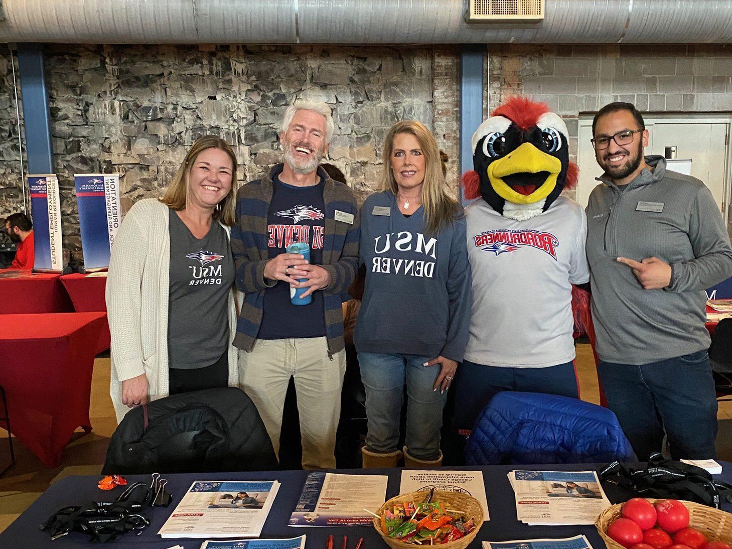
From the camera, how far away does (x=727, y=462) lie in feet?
4.54

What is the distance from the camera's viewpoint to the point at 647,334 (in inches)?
77.2

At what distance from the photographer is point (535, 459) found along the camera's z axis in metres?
1.57

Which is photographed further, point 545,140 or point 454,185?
point 454,185

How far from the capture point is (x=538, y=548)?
42.0 inches

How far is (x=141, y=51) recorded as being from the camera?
5932mm

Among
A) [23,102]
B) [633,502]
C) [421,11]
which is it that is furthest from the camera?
[23,102]

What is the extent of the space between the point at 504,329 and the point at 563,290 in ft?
0.82

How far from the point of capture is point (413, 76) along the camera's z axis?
19.6ft

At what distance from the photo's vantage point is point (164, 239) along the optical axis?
78.6 inches

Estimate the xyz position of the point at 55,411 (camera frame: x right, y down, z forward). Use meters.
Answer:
(-1.54, 0.68, 2.97)

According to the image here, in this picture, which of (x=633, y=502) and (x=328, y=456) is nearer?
(x=633, y=502)

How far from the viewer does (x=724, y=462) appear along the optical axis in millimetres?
1367

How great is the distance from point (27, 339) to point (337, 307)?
5.42ft

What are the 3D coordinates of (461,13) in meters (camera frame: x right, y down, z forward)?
(0.79, -2.17, 4.82)

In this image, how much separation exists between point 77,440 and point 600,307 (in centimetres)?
292

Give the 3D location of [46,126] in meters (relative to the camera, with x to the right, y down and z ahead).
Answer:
(-3.16, -1.47, 5.93)

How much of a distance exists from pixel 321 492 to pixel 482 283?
0.98 metres

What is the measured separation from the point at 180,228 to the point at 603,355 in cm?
156

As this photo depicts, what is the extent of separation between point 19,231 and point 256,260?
4.44 meters

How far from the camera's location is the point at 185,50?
19.5ft

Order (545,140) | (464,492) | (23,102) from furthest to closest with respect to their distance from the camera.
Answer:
(23,102)
(545,140)
(464,492)

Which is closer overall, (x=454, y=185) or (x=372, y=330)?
(x=372, y=330)
